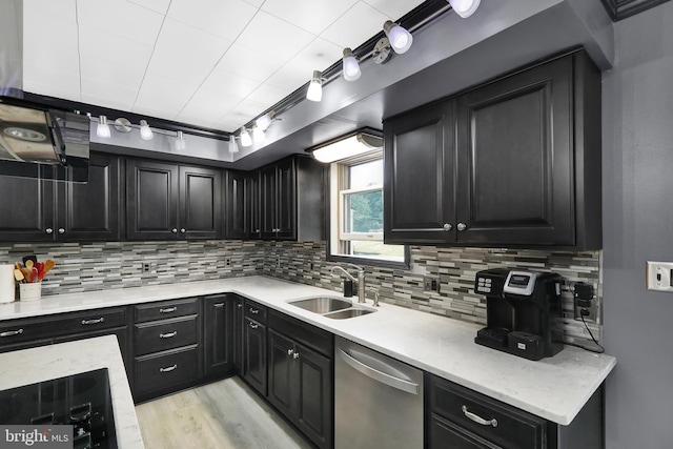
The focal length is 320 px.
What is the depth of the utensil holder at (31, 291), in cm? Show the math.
Endpoints: (19, 291), (41, 291)
Actual span ≈ 17.9 cm
Span in pixels = 41 − 19 = 22 px
Depth = focal length × actual span ÷ span in pixels = 320 × 17.9 ÷ 22 = 260.4 cm
